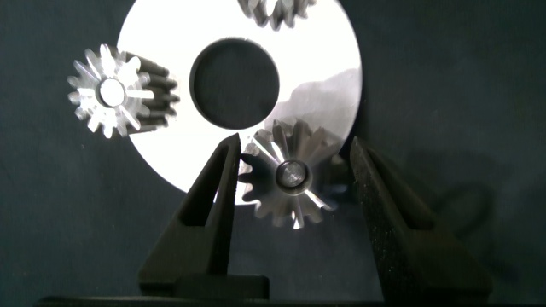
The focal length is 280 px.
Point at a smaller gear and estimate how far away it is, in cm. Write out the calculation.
Position in the image: (122, 97)
Opposite edges: (106, 136), (135, 56)
Size in the image = √((135 − 106)² + (136 − 56)²) = 85 px
Physical size ≈ 3.9 cm
Distance from the camera = focal length × physical size ÷ size in the image = 280 × 3.9 ÷ 85 = 12.8 cm
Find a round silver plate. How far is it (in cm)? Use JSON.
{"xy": [171, 28], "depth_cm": 14.7}
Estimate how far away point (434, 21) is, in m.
0.15
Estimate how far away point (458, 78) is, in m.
0.15
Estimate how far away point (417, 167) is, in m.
0.16
